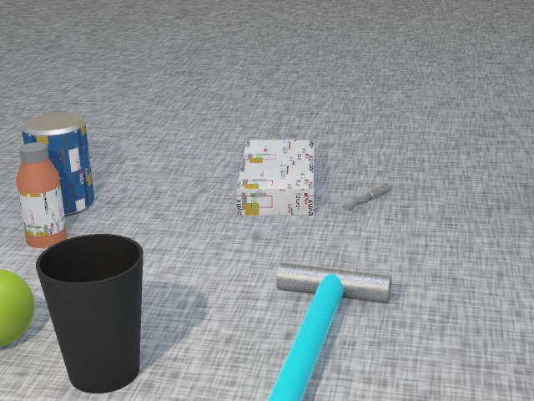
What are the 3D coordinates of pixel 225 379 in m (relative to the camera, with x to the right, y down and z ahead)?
(-0.035, 0.151, 0.688)

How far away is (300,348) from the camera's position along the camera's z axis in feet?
2.24

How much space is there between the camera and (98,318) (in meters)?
0.64

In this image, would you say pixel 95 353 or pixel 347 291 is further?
pixel 347 291

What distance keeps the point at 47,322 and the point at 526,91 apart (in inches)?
37.67

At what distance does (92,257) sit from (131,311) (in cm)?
7.1

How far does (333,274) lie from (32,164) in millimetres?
348

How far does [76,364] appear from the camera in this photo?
66.3 centimetres

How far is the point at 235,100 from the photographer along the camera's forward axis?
4.576 feet

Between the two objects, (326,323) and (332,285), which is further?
(332,285)

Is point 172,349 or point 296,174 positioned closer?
point 172,349

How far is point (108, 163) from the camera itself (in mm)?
1144

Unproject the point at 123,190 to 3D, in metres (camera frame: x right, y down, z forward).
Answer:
(-0.186, -0.012, 1.055)

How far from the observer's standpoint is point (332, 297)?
760mm

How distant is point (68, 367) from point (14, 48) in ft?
4.10

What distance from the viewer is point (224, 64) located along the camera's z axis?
1.61 m

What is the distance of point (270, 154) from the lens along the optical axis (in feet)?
3.48
